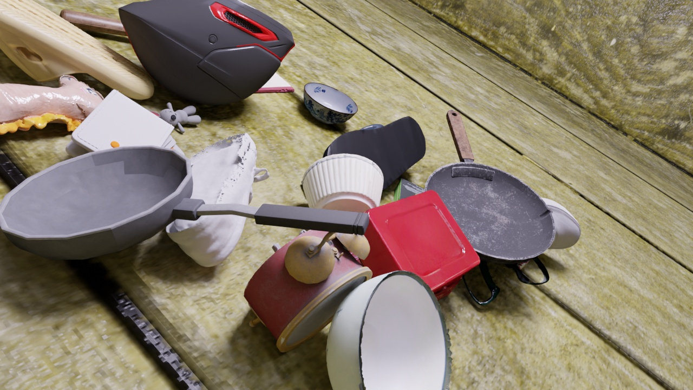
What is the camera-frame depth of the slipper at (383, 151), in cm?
85.7
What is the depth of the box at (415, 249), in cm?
64.3
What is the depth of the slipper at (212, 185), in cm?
61.2
